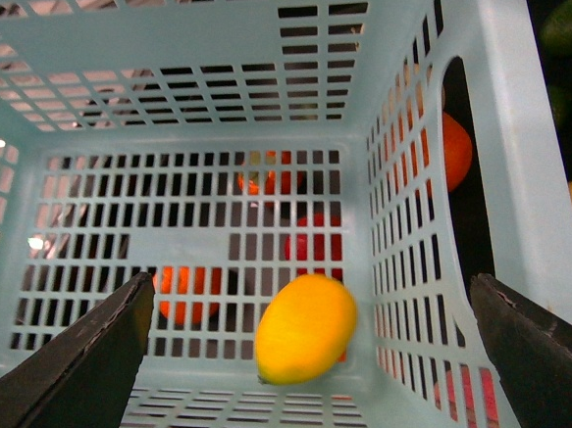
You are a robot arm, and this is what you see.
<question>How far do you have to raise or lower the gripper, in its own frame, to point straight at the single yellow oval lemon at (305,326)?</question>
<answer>Down by 0.137 metres.</answer>
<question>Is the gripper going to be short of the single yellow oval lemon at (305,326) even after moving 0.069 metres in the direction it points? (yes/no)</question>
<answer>Yes.</answer>
